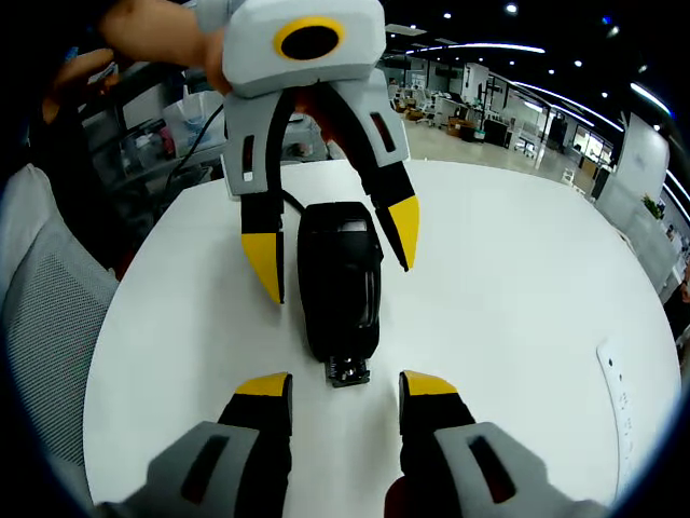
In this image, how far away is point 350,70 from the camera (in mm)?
85

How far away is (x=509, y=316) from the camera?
17.0 centimetres

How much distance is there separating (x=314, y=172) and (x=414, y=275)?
0.871 ft

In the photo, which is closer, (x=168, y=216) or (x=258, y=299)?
(x=258, y=299)

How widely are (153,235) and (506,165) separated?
4.000 m

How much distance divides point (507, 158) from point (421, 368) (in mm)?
4460

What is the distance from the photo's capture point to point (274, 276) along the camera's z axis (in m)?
0.132

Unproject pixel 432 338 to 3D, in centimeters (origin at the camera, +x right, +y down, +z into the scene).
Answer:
(6.4, 5.5, 16.1)

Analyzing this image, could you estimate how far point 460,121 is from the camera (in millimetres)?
3380

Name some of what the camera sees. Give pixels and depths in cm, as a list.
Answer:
- black tape measure (340, 275): 11.3 cm

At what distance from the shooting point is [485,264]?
21.5cm

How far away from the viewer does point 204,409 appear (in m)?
0.116

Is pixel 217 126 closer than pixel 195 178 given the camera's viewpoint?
Yes

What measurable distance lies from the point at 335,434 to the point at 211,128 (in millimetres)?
1011

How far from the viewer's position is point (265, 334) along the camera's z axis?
0.164 m

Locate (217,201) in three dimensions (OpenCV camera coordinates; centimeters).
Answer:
(-21.3, -10.5, 31.4)

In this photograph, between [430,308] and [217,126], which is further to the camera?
[217,126]

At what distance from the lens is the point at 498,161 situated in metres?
2.802
